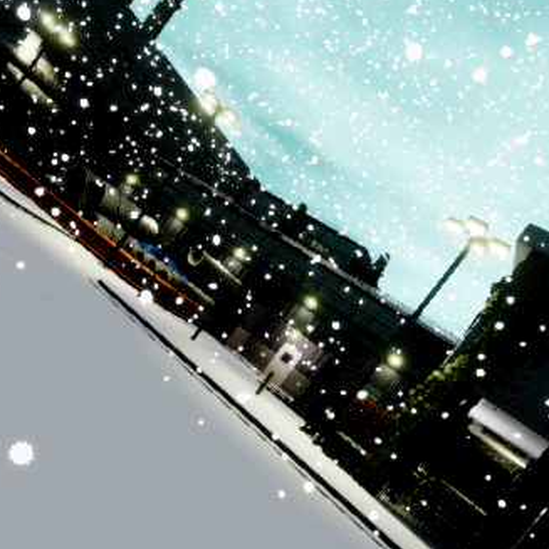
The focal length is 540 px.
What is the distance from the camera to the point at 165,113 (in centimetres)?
4805

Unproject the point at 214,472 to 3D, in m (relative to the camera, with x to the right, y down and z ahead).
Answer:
(-1.14, 3.70, 9.59)

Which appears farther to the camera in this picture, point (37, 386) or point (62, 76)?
point (62, 76)

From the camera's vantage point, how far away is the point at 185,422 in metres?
11.4

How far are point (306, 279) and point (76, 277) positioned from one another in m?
17.0

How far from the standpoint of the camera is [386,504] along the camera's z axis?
750 inches

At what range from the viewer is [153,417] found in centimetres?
1010

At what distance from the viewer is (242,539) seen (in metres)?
7.65

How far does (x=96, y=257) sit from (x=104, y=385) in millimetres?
19385

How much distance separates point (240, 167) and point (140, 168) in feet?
63.6

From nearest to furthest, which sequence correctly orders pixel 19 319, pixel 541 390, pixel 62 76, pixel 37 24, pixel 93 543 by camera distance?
pixel 93 543, pixel 19 319, pixel 541 390, pixel 37 24, pixel 62 76

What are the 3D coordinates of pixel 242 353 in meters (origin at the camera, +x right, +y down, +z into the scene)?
(-2.22, 5.30, 34.93)

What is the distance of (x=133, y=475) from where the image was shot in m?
7.00

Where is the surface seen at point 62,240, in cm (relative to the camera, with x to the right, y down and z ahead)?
(-1052, -159, 2579)

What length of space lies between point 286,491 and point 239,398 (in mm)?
8420

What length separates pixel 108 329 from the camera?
1457cm

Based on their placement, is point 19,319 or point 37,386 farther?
point 19,319

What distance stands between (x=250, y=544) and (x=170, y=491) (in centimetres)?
150

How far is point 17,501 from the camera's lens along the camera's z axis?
467 centimetres

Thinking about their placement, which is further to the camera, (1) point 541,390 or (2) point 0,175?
(2) point 0,175

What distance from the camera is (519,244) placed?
772 inches

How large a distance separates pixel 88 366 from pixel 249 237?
85.4 feet

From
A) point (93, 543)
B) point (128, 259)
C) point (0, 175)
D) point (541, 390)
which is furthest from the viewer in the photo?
point (0, 175)
